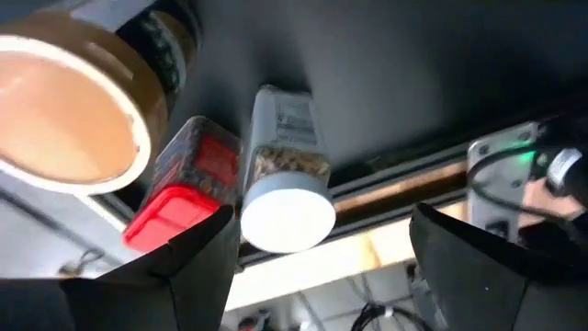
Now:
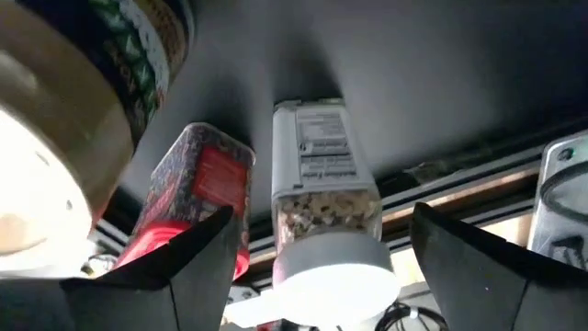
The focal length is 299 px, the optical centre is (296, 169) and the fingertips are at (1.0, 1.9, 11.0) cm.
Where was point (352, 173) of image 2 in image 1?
[314, 143]
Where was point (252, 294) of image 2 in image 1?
[238, 272]
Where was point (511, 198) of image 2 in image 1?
[449, 187]
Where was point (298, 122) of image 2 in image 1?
[277, 102]
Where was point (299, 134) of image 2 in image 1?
[278, 110]
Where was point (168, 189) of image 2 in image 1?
[174, 167]
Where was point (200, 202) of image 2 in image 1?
[201, 173]
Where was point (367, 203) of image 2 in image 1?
[322, 163]
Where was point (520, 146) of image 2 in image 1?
[454, 142]
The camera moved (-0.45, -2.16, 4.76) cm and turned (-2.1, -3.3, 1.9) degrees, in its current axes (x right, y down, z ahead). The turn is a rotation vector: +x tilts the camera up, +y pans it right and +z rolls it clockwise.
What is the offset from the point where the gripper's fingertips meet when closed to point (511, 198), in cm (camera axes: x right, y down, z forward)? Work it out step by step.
Match in image 1: (449, 187)
Lens distortion: small
With the camera's turn undone = (449, 187) rotated by (2.1, 3.3, -1.9) degrees = (472, 171)
Shift in x = 472 − 511 = -39 px
Pixels from centre = 472 − 296 = 176 px
Depth = (focal length × move right − pixels from centre × move ahead) / shift = (299 × (-0.45) − 176 × 4.76) / (-39) = (-134.55 − 837.76) / (-39) = -972.31 / (-39) = 24.9 cm
Right of the camera ≈ 18.1 cm
Down from the camera ≈ 2.4 cm
Offset = (right, down, depth) − fingertips = (18.1, 2.4, 24.9) − (1.0, 1.9, 11.0) = (17.1, 0.5, 13.9) cm
If I closed now, would that point be between the fingertips? no
